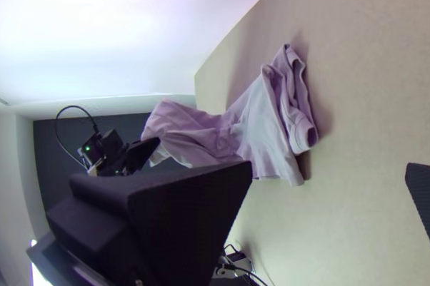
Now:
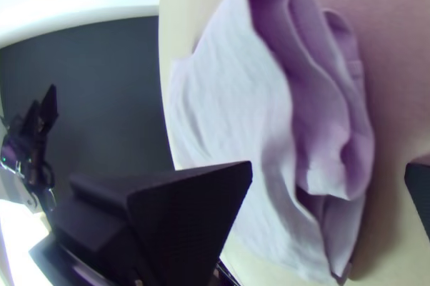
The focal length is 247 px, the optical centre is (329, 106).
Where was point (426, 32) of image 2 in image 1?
[321, 39]
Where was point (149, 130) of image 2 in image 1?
hidden
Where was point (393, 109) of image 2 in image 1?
[319, 66]
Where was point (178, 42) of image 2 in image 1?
[223, 103]
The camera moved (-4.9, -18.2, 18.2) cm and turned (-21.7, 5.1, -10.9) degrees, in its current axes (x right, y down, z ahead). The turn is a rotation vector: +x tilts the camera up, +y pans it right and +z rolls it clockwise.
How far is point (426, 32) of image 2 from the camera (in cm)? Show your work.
Same point in image 1: (321, 39)
Lens distortion: too large to triangulate
Depth ~ 9.2 cm
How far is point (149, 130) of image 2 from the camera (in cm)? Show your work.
Same point in image 1: hidden, so can't triangulate
Depth ~ 117.6 cm
